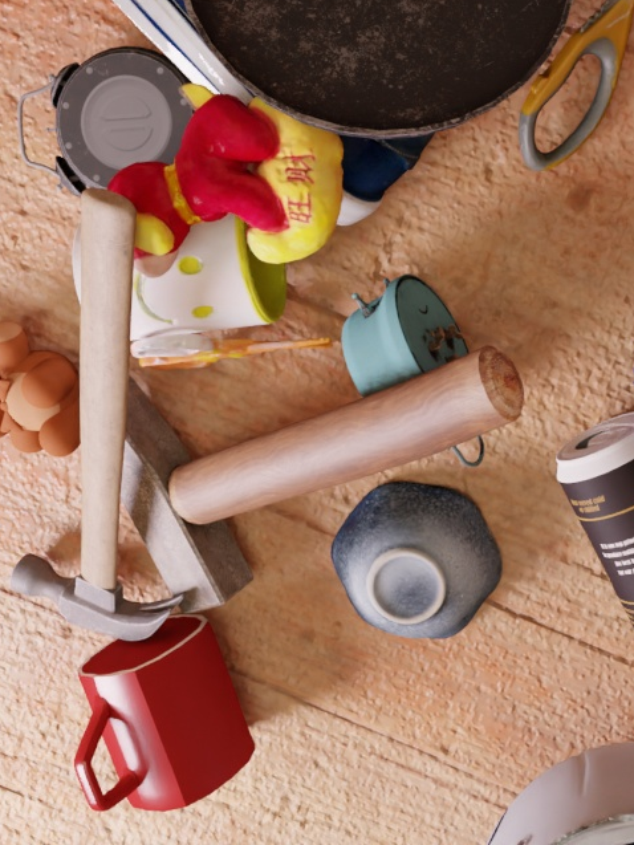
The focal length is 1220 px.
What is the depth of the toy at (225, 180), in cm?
65.4
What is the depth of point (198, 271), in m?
0.692
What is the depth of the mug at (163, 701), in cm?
78.5
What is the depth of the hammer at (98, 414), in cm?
71.8
